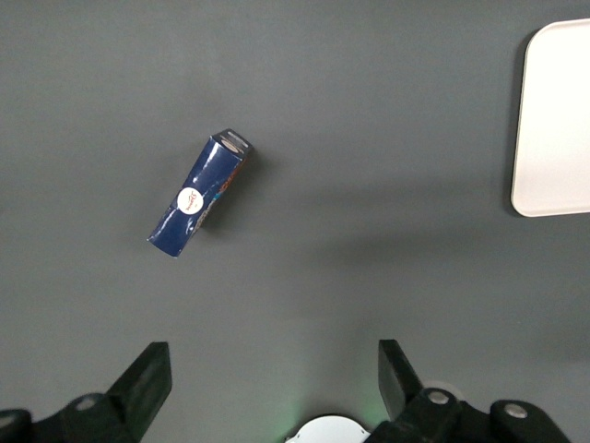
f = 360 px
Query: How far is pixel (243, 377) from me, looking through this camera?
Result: Approximately 61.0 centimeters
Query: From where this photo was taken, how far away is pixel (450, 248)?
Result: Approximately 52.9 centimeters
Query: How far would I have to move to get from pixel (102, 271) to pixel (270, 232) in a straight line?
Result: Approximately 26.2 centimeters
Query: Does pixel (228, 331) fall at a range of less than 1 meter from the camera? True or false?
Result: True
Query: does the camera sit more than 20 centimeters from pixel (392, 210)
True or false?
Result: True
